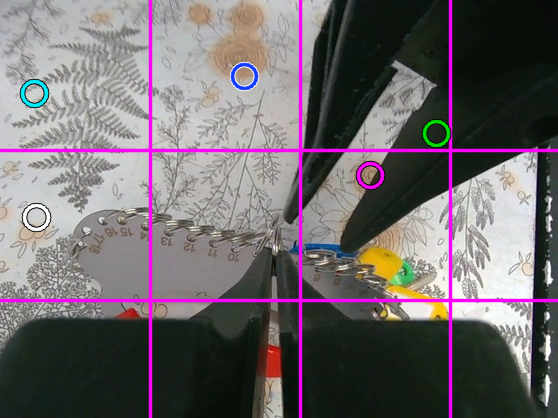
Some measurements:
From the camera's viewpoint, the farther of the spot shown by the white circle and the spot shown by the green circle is the spot shown by the white circle.
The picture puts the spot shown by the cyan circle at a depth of 9.8 in.
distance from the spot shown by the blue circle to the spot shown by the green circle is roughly 7.5 in
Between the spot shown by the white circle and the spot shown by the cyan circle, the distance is 3.9 in.
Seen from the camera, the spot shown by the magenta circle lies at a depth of 9.3 in.
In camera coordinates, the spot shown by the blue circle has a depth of 10.2 in.
